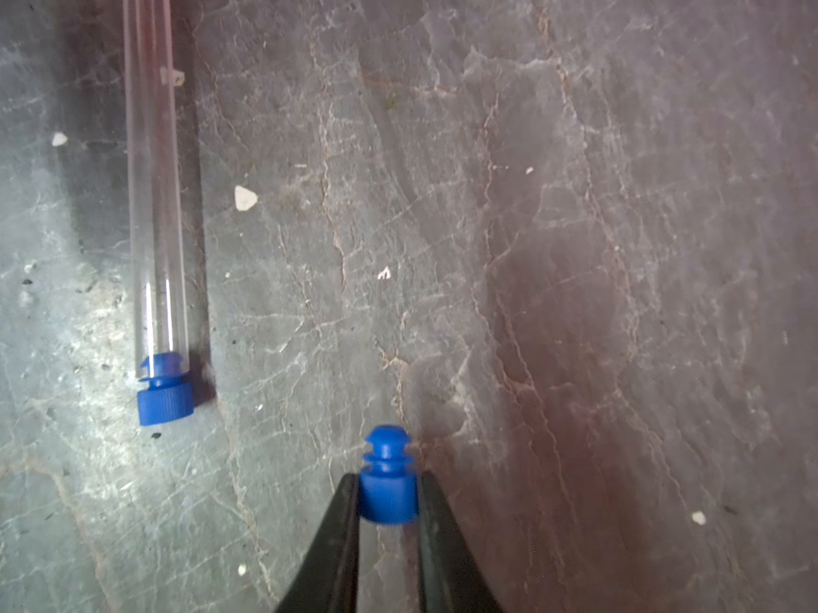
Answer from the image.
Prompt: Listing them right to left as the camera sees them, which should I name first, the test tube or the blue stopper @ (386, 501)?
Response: the blue stopper

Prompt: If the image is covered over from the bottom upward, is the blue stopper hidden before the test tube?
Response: yes

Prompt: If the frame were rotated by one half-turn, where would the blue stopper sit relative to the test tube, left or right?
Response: left

